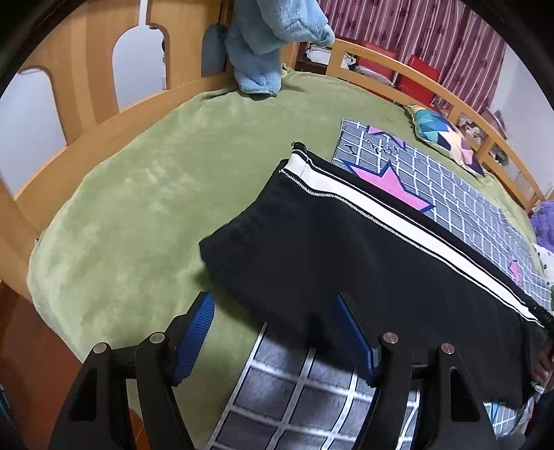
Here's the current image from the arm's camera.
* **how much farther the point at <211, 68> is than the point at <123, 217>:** 25.6 centimeters
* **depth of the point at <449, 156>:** 54.8 centimeters
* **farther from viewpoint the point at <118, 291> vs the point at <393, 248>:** The point at <393, 248>
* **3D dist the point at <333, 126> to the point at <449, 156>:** 52.2 centimeters
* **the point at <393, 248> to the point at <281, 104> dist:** 46.2 centimeters
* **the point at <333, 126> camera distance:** 44.0 centimeters
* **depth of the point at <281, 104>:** 47.8 centimeters
